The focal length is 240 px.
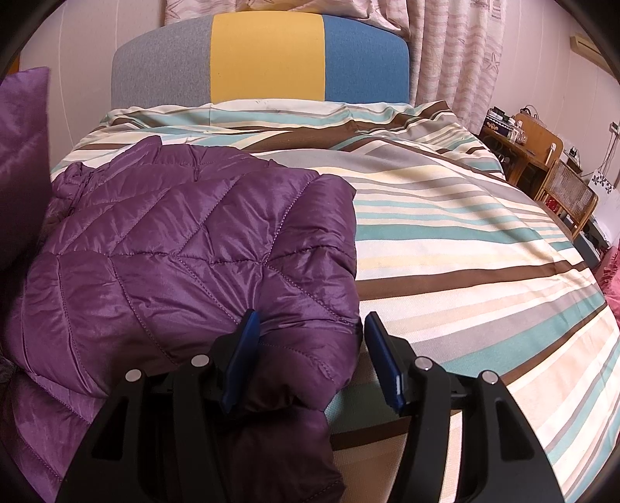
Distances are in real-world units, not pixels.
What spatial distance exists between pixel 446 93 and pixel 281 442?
134.2 centimetres

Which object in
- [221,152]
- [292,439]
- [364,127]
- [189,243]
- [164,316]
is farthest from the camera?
[364,127]

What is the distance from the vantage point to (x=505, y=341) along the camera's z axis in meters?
0.120

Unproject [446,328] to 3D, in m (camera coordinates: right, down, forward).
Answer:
(0.087, 0.044, 0.129)

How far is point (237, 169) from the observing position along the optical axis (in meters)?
0.187

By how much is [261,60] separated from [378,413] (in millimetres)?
874

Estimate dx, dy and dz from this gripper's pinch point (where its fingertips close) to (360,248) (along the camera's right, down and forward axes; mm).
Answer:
(36, -44, 42)

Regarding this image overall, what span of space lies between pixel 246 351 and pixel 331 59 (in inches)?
35.49

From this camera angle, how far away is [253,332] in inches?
3.87

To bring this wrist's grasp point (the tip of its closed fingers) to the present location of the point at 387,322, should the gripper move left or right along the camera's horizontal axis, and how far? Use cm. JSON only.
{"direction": "right", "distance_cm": 4.4}

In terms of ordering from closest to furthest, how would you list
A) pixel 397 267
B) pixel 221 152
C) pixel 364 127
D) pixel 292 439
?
pixel 292 439 → pixel 397 267 → pixel 221 152 → pixel 364 127

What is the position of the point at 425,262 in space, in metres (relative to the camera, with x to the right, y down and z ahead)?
(0.088, 0.003, 0.167)

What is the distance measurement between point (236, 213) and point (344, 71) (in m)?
0.831

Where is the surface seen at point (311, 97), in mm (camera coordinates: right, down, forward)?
(7, -551, 682)

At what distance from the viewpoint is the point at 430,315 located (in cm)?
13.5

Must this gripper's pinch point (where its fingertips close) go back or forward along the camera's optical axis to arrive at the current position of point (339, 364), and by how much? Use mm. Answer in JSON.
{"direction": "back", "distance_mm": 35}

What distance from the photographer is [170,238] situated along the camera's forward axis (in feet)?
0.428

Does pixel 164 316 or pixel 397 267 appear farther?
pixel 397 267

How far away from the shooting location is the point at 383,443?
0.273 ft

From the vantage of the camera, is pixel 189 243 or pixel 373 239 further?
pixel 373 239

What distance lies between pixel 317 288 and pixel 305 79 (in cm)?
80.6

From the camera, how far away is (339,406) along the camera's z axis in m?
0.097

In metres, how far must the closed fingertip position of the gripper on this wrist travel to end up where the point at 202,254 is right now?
0.075

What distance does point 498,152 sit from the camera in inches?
40.10

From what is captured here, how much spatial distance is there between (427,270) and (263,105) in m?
0.706

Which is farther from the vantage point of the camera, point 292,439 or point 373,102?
point 373,102

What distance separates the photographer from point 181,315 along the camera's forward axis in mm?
107
